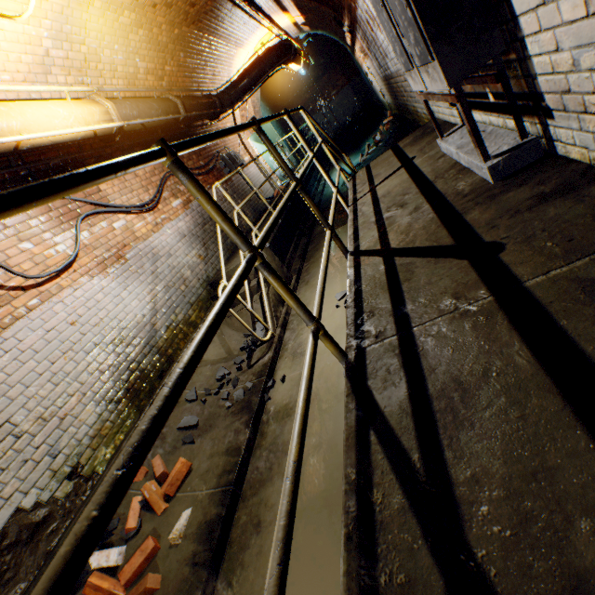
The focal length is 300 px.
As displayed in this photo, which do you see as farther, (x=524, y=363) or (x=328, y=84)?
(x=328, y=84)

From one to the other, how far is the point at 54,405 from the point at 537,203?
4349 mm

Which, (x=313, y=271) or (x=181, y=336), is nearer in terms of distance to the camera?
(x=181, y=336)

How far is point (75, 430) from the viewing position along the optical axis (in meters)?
3.13

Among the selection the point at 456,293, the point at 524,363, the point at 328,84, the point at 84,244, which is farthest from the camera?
the point at 328,84

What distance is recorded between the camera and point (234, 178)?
8.80m

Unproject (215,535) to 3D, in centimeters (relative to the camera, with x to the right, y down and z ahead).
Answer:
(-65, 189, 236)

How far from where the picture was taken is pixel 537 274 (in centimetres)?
118

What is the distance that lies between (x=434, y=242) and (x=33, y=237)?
14.4ft

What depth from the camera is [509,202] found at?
65.1 inches

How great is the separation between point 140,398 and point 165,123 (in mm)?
4724

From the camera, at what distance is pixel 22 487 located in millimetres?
2646

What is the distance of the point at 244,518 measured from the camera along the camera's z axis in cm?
247

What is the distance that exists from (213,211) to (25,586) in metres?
3.49

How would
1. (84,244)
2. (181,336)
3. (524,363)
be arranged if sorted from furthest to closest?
(181,336) → (84,244) → (524,363)

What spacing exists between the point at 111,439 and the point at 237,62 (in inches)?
421

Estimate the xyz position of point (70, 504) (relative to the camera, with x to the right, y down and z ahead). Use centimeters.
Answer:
(-217, 198, 284)

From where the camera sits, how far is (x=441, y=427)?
3.23ft

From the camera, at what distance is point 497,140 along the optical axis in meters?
2.03

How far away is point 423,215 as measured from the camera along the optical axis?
2191mm

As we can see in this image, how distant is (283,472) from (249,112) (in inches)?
496

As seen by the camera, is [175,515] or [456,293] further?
[175,515]

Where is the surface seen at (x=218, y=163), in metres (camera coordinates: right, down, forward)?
(-2.20, -3.76, 8.33)
